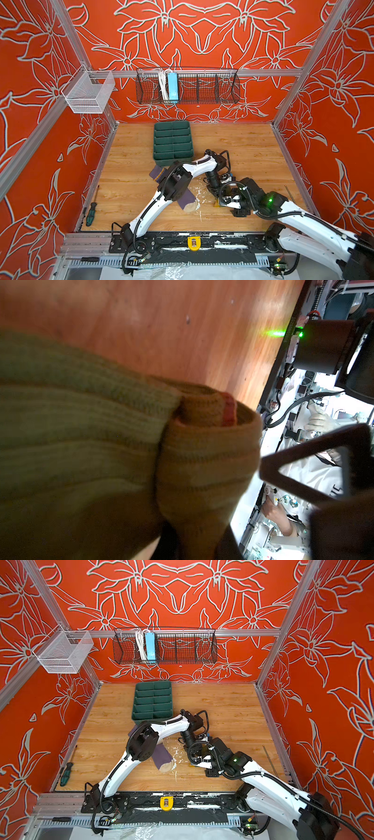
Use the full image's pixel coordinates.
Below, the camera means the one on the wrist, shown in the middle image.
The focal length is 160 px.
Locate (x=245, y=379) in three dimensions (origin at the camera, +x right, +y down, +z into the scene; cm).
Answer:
(5.4, -3.5, 13.9)

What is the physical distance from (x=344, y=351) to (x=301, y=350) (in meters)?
0.04

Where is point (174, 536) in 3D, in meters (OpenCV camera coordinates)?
(-0.005, 0.045, 0.066)

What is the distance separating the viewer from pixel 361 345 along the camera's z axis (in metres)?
0.17

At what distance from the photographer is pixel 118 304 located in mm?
46

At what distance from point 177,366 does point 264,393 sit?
6.72 inches

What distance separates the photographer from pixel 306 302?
19.4 cm

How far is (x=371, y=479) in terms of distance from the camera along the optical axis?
0.324 ft

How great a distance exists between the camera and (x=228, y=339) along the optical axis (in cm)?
9.7

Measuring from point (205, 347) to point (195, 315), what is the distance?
1.6 centimetres

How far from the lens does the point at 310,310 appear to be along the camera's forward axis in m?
0.22

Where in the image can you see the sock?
(89, 437)

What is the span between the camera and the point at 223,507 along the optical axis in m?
0.07

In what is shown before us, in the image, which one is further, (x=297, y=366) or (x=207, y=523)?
(x=297, y=366)

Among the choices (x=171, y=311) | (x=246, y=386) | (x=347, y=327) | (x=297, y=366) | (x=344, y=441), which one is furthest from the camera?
(x=297, y=366)

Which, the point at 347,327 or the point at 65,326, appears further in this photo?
the point at 347,327

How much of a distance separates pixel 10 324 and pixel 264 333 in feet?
0.52

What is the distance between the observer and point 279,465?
111 mm
